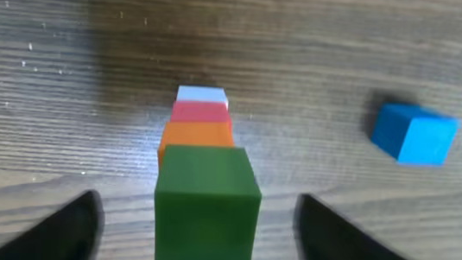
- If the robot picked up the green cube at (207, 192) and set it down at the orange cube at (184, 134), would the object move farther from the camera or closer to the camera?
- farther
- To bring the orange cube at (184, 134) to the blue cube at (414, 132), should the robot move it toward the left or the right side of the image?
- right
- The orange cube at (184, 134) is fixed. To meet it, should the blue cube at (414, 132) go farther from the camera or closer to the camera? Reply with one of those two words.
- closer
